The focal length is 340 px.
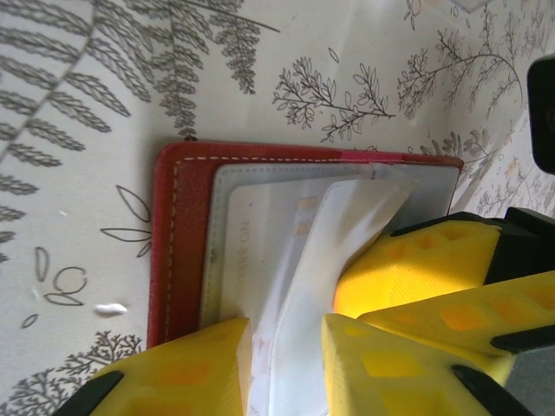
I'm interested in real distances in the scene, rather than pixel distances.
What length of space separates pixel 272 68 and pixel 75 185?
0.051m

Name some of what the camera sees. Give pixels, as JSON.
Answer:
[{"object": "clear inner pocket", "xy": [347, 217]}]

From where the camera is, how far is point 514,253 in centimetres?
12.4

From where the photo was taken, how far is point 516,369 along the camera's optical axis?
7.6 cm

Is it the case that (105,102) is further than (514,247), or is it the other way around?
(514,247)

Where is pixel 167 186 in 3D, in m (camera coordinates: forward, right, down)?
(0.071, -0.024, -0.005)

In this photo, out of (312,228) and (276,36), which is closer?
(276,36)

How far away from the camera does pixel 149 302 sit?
8.0 cm

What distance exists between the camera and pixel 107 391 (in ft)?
0.190

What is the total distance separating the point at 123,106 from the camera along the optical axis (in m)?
0.063

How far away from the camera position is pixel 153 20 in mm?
62

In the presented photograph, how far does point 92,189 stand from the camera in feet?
0.210

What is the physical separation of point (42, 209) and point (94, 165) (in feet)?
0.038

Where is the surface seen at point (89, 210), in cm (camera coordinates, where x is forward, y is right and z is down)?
(6.5, -3.7, 0.0)

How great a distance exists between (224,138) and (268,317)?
0.188 feet

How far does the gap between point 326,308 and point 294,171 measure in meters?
0.059

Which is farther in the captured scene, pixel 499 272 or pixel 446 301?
pixel 499 272

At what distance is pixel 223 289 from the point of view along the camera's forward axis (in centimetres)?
8.8
